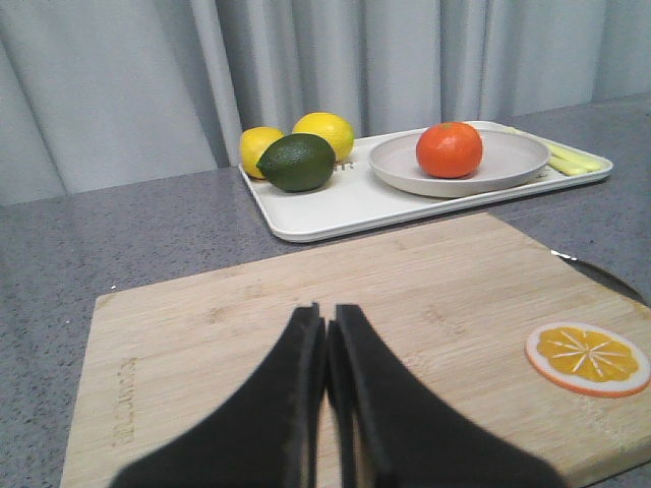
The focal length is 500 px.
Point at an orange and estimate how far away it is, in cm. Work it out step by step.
Pixel: (448, 149)
Edge pixels: (416, 150), (482, 150)
Apparent size = 482 - 416 = 66 px
Real size ≈ 6.9 cm
Distance from the camera = focal length × real size / apparent size = 500 × 6.9 / 66 = 52.3 cm
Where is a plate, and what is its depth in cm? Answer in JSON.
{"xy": [510, 163], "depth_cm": 59.1}
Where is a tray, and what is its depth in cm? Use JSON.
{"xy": [337, 209], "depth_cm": 50.9}
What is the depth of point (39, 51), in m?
0.55
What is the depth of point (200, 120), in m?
0.66
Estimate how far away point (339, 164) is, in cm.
64.2
